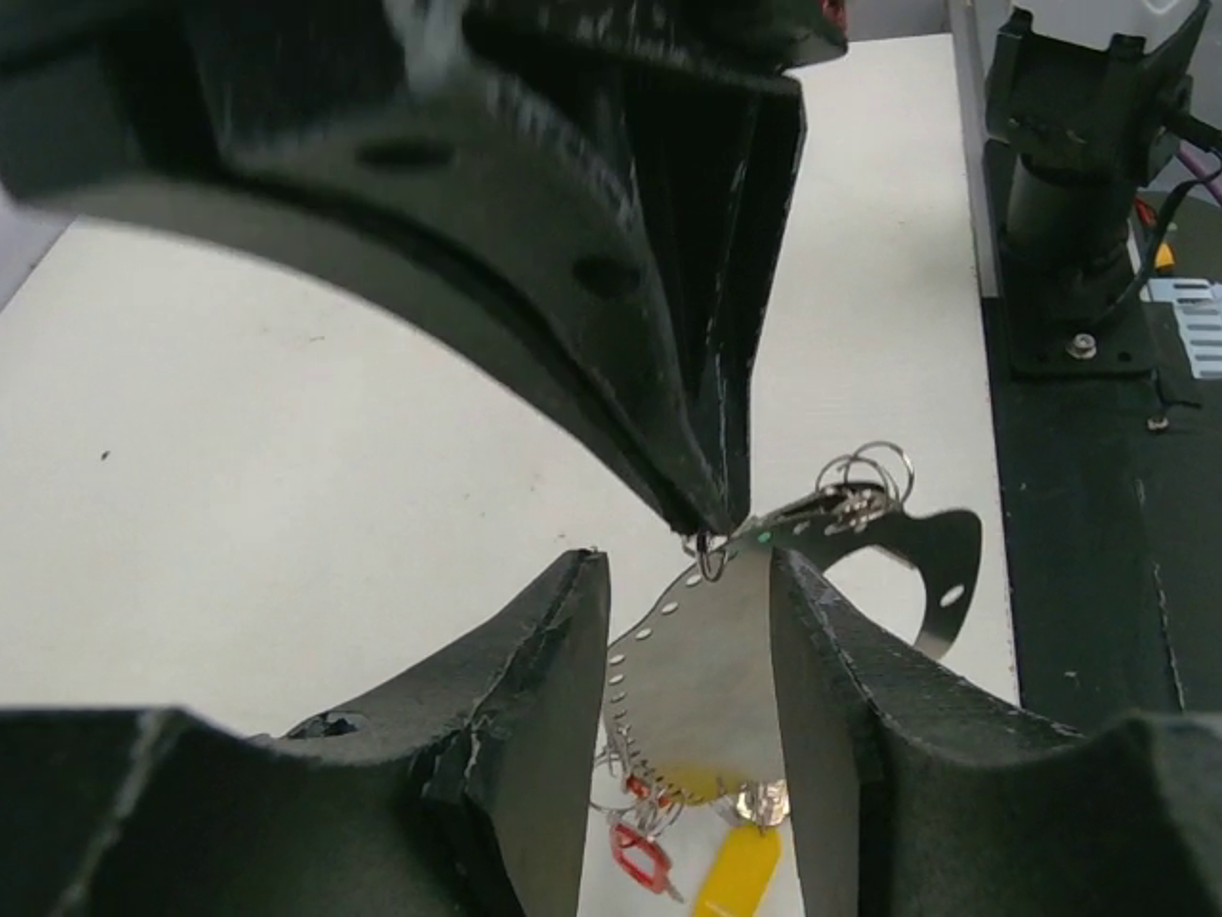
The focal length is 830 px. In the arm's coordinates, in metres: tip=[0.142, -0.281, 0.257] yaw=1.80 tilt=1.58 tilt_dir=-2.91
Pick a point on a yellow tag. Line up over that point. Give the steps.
Yellow tag: pixel (747, 858)
Where the gripper would land: (684, 567)
Gap right in the picture ≈ -0.011 m (measured in the arm's xy plane; from this camera angle, the point appears right of the landing spot)
Gap up in the picture ≈ 0.008 m (measured in the arm's xy plane; from this camera angle, the point appears below the landing spot)
Picture right, in the arm's axes = (cos(yaw), sin(yaw)) = (cos(1.80), sin(1.80)) = (-0.227, 0.974)
Picture up, in the arm's axes = (-sin(yaw), cos(yaw)) = (-0.974, -0.227)
Move = gap right * picture right + gap up * picture up = -0.011 * (-0.227, 0.974) + 0.008 * (-0.974, -0.227) = (-0.005, -0.013) m
New position = tip + move = (0.142, -0.281) + (-0.005, -0.013) = (0.137, -0.294) m
Distance to move = sqrt((-0.005)^2 + (-0.013)^2) = 0.014 m
Lined up to begin with (within 0.02 m)? 0.014 < 0.02, so yes
